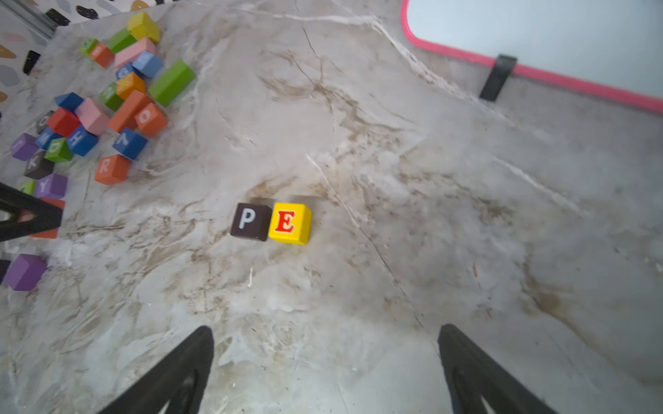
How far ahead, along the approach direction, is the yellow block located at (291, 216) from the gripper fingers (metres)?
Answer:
About 0.106 metres
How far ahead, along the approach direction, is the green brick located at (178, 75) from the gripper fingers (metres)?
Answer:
About 0.280 metres
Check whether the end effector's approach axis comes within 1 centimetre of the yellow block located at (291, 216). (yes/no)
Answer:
No
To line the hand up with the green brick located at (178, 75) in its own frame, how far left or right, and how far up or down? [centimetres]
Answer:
Left: 19.8 centimetres, up: 9.5 centimetres
